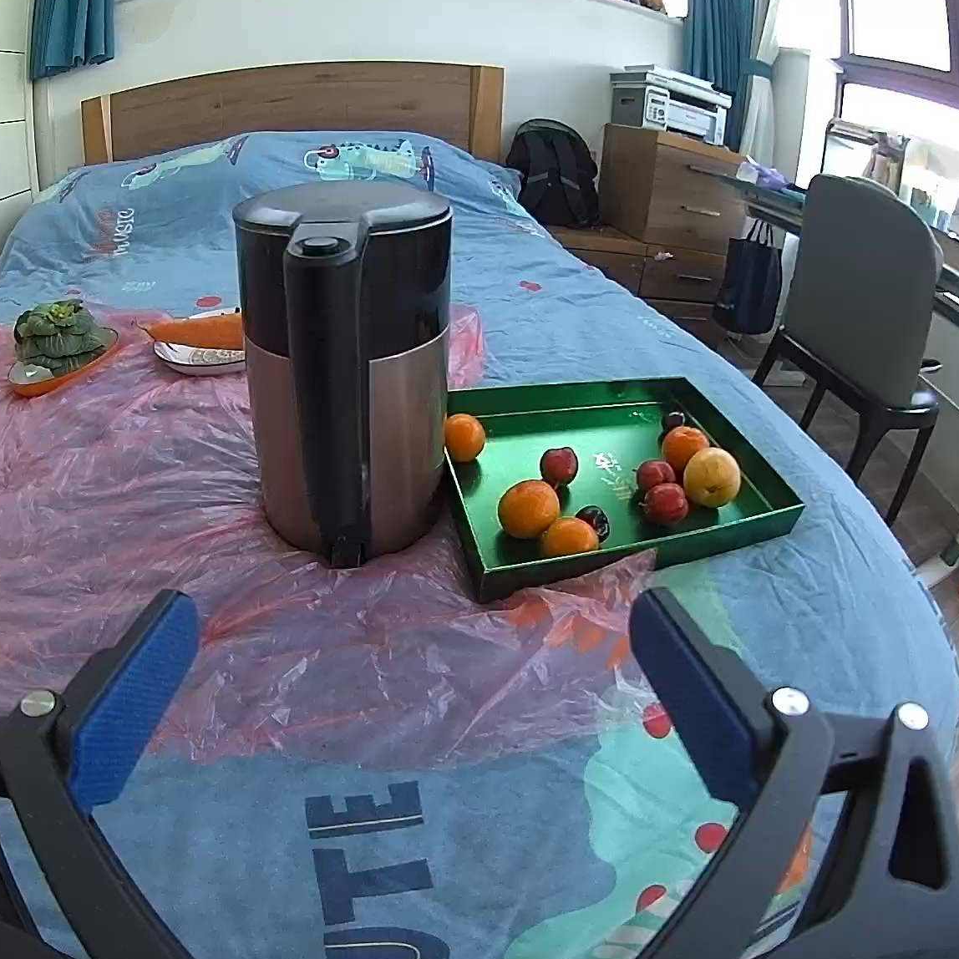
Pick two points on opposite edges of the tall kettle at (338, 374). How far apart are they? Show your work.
Physical size: about 12.6 cm
Edges: (248, 382), (446, 365)
Size in the image = sqrt((446 - 248)^2 + (382 - 365)^2) = 199 px
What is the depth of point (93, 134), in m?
1.377
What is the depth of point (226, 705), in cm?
25.0
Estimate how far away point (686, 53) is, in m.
1.459
